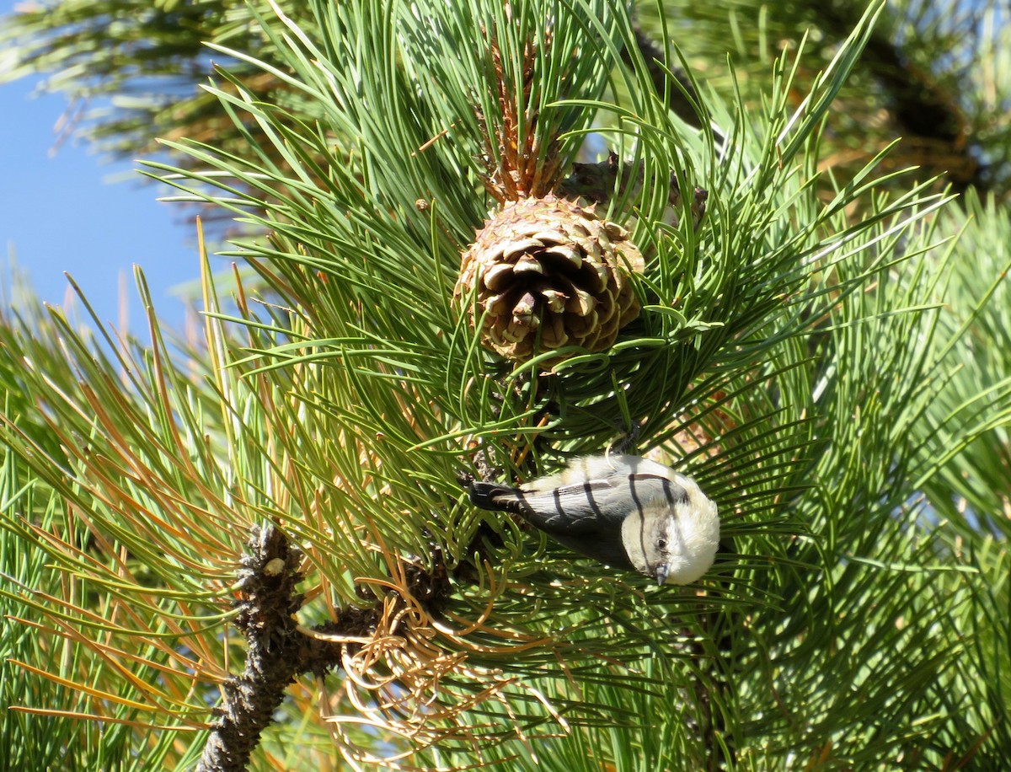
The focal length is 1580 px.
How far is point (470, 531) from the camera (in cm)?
59.0
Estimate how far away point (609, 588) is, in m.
0.609
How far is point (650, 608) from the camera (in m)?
0.638
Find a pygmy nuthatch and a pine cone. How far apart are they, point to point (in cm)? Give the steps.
Pygmy nuthatch: pixel (617, 514), depth ≈ 58.5 cm
Pine cone: pixel (548, 278), depth ≈ 54.6 cm
Difference in the image plane ≈ 8.9 cm
Depth difference = 58.5 − 54.6 = 3.9 cm
Distance = √(difference in the image plane² + depth difference²) = √(8.9² + 3.9²) = 9.7 cm
